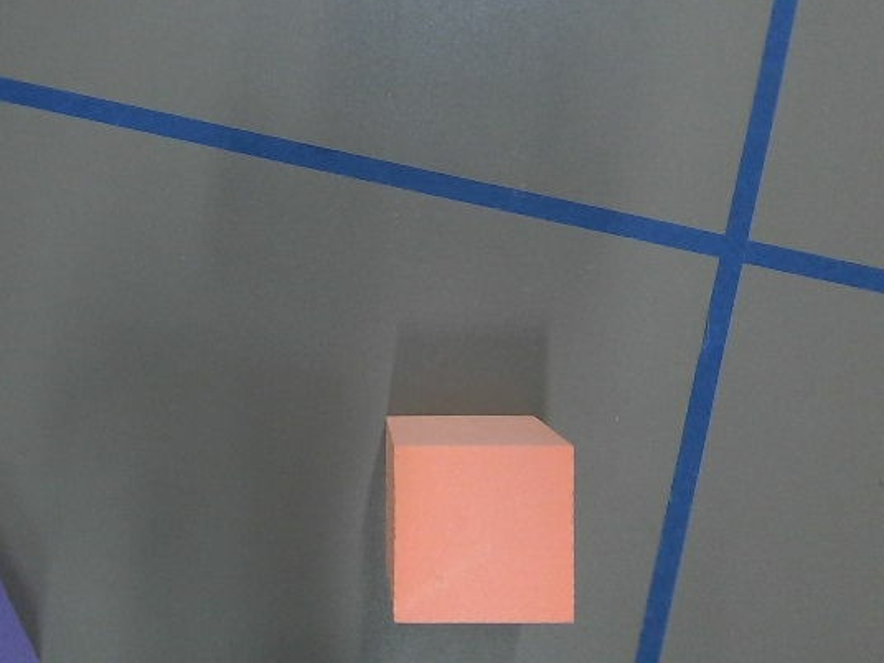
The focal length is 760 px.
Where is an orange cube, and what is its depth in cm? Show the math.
Pixel: (479, 485)
Endpoints: (388, 519), (573, 519)
Span in pixels = 573 − 388 = 185 px
True span ≈ 6.4 cm
Depth = focal length × true span ÷ span in pixels = 760 × 6.4 ÷ 185 = 26.3 cm
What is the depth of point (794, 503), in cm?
32.4
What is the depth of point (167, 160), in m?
0.328
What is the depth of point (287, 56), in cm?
32.9
